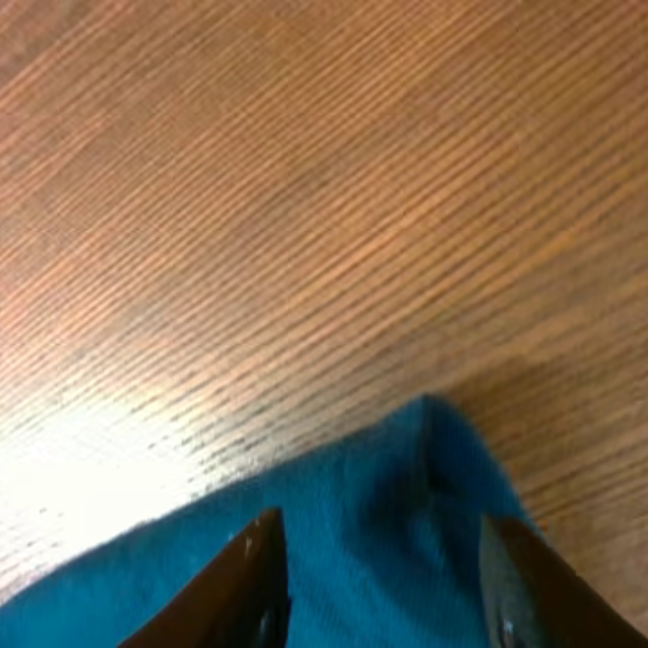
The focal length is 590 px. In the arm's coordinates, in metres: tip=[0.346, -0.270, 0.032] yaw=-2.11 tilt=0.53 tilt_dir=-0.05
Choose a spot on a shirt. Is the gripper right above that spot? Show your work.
Shirt: pixel (369, 504)
Spot straight below the gripper: (446, 477)
Error right in the image ≈ -0.018 m
Error up in the image ≈ -0.007 m
Image right, in the arm's axes = (cos(yaw), sin(yaw)) = (cos(-2.11), sin(-2.11)) = (-0.513, -0.858)
Image up, in the arm's axes = (-sin(yaw), cos(yaw)) = (0.858, -0.513)
Move = error right × image right + error up × image up = -0.018 × (-0.513, -0.858) + (-0.007) × (0.858, -0.513) = (0.003, 0.019) m
Goal = tip + move = (0.346, -0.270) + (0.003, 0.019) = (0.349, -0.251) m
Distance to move = √(0.003² + 0.019²) = 0.019 m
Lined up (within 0.02 m)? 0.019 < 0.02, so yes
